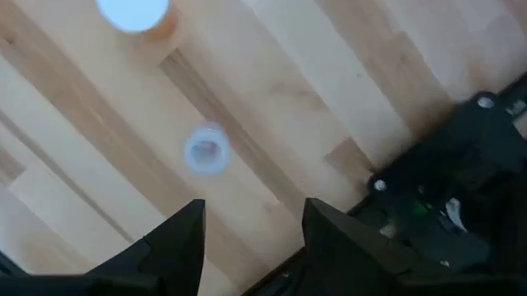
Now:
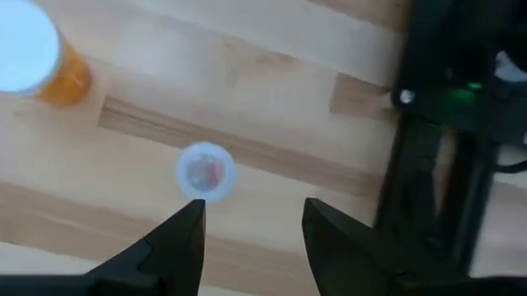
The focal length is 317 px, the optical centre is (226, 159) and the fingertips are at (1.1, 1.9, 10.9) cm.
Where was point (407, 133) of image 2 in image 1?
[364, 209]
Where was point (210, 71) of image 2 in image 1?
[259, 75]
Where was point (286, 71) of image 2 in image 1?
[314, 111]
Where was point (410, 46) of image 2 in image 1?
[410, 152]
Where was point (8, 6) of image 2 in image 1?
out of view
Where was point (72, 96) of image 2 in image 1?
[153, 37]
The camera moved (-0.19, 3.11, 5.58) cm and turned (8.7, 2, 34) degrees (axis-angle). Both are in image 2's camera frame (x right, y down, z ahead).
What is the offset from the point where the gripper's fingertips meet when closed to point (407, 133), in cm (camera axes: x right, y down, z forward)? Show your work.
In image 1: (364, 209)
Lens distortion: small
Corrected for the turn = (364, 209) rotated by (-8.7, -2, -34) degrees = (372, 172)
Disparity in y = 172 - 133 = 39 px
Pixels from centre = 172 - 159 = 13 px
Depth = (focal length * move down - pixels from centre * move ahead) / disparity = (317 * 3.11 - 13 * 5.58) / 39 = (985.87 - 72.54) / 39 = 913.33 / 39 = 23.4 cm
Right of the camera = (x - centre x) * depth / focal length = (407 - 226) * 23.4 / 317 = 13.4 cm
Down from the camera = (y - centre y) * depth / focal length = (133 - 159) * 23.4 / 317 = -1.9 cm
From the fingertips = (right, down, depth) - fingertips = (13.4, -1.9, 23.4) - (1.1, 1.9, 10.9) = (12.3, -3.8, 12.5) cm
Between the fingers? no
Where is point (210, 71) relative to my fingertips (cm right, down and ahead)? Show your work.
In image 1: (259, 75)
Lens distortion: small
Corrected for the turn = (259, 75) rotated by (-8.7, -2, -34) degrees = (210, 122)
Disparity in y = 122 - 71 = 51 px
Pixels from centre = 122 - 159 = -37 px
Depth = (focal length * move down - pixels from centre * move ahead) / disparity = (317 * 3.11 - (-37) * 5.58) / 51 = (985.87 - (-206.46)) / 51 = 1192.33 / 51 = 23.4 cm
Right of the camera = (x - centre x) * depth / focal length = (210 - 226) * 23.4 / 317 = -1.2 cm
Down from the camera = (y - centre y) * depth / focal length = (71 - 159) * 23.4 / 317 = -6.5 cm
From the fingertips = (right, down, depth) - fingertips = (-1.2, -6.5, 23.4) - (1.1, 1.9, 10.9) = (-2.3, -8.4, 12.5) cm
Between the fingers? no
